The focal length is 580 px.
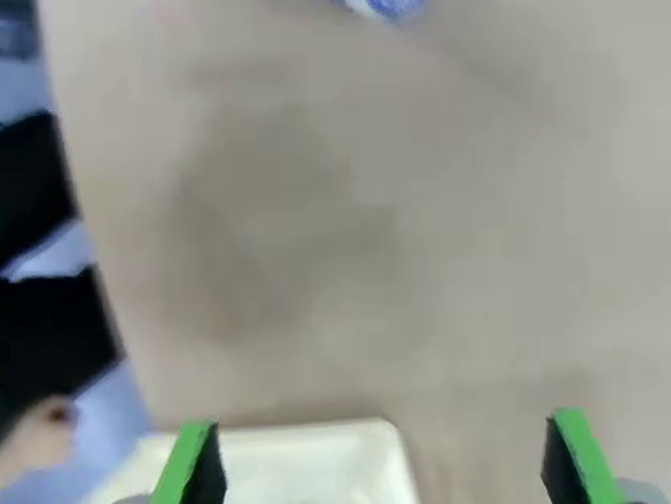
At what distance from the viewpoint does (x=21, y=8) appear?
121.9cm

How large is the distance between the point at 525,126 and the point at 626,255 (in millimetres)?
109

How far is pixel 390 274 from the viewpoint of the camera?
0.405 meters

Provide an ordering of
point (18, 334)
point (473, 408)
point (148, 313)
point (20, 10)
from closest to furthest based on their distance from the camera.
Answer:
point (473, 408), point (148, 313), point (18, 334), point (20, 10)

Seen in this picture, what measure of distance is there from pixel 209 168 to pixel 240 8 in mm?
119

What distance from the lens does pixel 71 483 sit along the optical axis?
1931 millimetres

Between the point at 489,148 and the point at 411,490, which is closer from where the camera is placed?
the point at 489,148

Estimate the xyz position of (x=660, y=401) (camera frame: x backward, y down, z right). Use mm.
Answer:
(-366, 108, 233)

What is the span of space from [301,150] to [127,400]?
1.543m

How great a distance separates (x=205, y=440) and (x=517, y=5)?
1.048 ft

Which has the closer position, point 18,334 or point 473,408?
point 473,408

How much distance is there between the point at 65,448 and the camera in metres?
0.732

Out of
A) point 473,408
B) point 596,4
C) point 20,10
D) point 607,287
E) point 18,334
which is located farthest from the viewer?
point 20,10

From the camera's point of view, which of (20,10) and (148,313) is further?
(20,10)

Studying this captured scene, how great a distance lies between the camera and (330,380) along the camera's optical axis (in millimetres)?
442

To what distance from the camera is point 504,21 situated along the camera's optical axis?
1.108 ft

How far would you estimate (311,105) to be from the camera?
1.280 ft

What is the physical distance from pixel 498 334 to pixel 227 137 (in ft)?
0.782

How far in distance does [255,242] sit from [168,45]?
163 millimetres

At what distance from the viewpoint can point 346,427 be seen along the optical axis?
441mm

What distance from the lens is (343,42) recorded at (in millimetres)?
372

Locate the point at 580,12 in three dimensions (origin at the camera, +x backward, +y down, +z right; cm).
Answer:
(-32.1, -15.1, 15.0)

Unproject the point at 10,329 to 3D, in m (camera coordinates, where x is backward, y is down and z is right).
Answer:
(-0.671, 0.096, -0.422)
